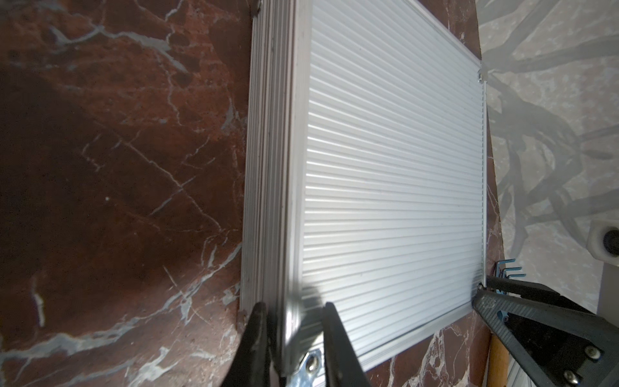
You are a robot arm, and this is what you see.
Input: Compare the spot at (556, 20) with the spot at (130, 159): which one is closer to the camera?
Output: The spot at (130, 159).
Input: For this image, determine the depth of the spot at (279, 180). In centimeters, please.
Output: 9.1 centimetres.
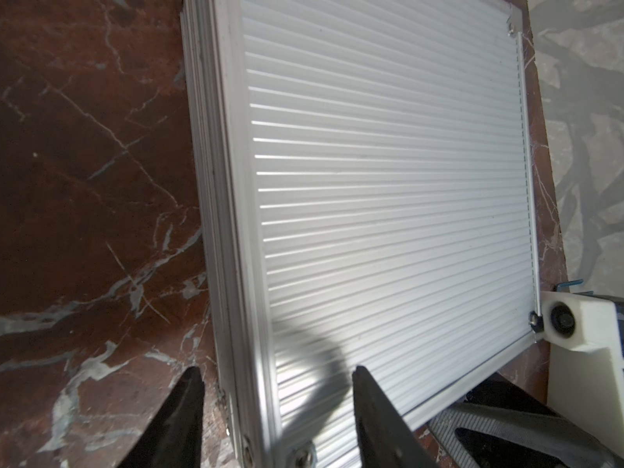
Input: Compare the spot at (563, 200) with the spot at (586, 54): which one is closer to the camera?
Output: The spot at (586, 54).
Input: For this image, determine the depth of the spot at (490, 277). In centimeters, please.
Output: 15.3 centimetres.
